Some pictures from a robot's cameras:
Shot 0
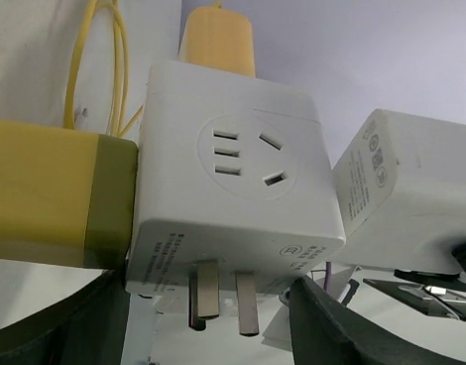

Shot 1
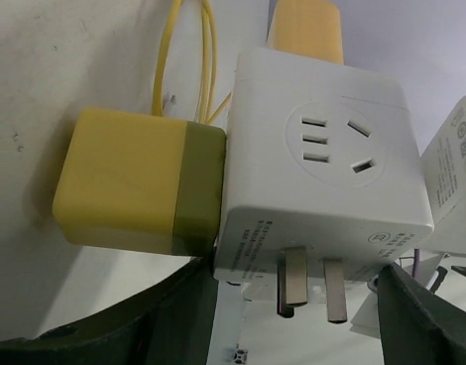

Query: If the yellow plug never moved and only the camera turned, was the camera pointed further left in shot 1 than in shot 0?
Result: yes
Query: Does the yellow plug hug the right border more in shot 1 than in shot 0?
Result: yes
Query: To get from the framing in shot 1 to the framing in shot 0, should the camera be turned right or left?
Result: right
